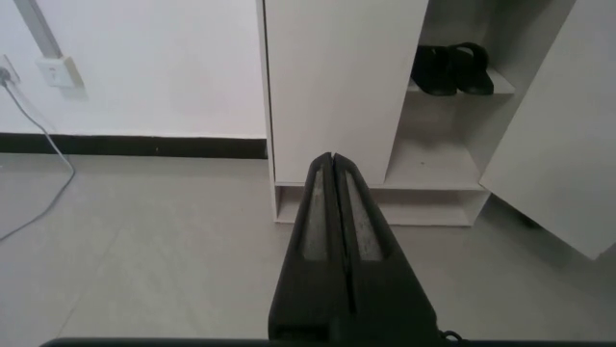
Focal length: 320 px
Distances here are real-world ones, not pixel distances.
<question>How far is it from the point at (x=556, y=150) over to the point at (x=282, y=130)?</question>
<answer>574 mm.</answer>
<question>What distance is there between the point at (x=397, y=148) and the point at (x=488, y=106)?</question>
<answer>259 mm.</answer>
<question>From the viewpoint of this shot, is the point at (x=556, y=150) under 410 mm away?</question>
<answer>No.</answer>
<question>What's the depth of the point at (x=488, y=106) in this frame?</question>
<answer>829 mm.</answer>
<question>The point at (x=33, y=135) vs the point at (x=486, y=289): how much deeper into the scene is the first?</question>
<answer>294 mm.</answer>
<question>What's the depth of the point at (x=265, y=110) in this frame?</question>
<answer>654 mm.</answer>
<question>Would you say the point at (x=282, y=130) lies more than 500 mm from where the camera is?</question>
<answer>Yes.</answer>
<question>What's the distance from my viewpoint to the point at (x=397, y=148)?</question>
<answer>927 mm.</answer>
